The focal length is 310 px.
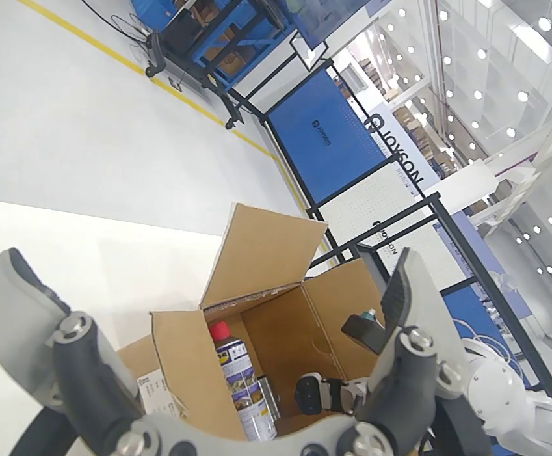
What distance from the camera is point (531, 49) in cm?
442.9

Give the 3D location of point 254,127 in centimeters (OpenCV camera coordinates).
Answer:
(-25.9, -120.0, 375.7)

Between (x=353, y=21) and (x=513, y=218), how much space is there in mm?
5202

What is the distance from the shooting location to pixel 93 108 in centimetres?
162.8

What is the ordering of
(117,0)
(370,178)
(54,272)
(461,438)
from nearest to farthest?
(461,438)
(54,272)
(117,0)
(370,178)

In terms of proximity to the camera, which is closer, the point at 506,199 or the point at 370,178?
the point at 370,178

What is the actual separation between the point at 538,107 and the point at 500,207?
5.689 ft

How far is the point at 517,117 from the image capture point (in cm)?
550.3

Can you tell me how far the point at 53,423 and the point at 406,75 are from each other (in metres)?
6.935

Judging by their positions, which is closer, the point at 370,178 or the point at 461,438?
the point at 461,438

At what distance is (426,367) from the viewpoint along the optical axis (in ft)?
0.259

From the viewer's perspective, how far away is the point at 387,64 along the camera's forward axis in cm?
580.8

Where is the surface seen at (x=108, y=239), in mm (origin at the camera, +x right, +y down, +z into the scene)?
(-261, 18, 464)

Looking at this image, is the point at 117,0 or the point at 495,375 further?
the point at 117,0

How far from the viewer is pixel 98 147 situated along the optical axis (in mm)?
1521

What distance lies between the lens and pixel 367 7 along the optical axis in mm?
3290

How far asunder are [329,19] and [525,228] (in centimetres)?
576.4

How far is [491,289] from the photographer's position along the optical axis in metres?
1.032

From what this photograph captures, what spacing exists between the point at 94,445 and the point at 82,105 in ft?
6.390

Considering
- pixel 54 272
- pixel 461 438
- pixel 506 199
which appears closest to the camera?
pixel 461 438

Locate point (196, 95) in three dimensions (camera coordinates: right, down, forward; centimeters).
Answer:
(-74.3, -123.0, 286.6)

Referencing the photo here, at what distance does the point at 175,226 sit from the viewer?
1.678 metres

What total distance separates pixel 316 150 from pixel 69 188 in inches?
113.35
